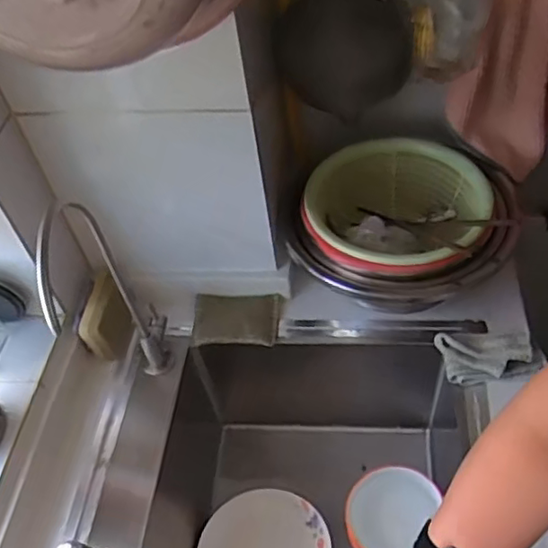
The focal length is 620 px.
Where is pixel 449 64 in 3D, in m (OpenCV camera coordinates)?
(0.226, -0.267, 0.801)

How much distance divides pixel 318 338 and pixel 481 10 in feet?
1.46

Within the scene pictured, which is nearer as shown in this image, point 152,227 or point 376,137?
point 152,227

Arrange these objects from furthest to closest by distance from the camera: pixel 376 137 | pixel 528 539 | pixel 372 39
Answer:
pixel 376 137 → pixel 372 39 → pixel 528 539

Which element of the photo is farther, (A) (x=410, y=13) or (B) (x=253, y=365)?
(B) (x=253, y=365)

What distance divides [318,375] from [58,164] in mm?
485

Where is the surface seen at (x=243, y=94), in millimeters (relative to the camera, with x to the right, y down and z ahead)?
(-29, -182, 659)

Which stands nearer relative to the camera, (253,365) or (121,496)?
(121,496)

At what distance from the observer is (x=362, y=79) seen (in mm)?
844

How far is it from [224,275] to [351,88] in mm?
306

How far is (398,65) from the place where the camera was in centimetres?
83.4

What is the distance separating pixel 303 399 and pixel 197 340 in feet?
0.87

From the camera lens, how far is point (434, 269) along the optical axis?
2.392 feet

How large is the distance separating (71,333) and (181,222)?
198 mm

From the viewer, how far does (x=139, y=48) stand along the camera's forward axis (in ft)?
1.68

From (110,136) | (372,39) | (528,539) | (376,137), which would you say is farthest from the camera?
(376,137)

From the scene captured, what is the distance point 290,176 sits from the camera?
0.93m

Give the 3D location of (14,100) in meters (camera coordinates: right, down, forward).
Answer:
(-0.272, -0.181, 0.704)

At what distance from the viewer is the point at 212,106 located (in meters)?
0.68

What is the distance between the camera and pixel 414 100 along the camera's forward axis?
86.9 cm

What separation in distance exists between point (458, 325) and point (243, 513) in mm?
397

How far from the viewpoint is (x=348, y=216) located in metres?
0.91

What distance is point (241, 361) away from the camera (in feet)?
3.17
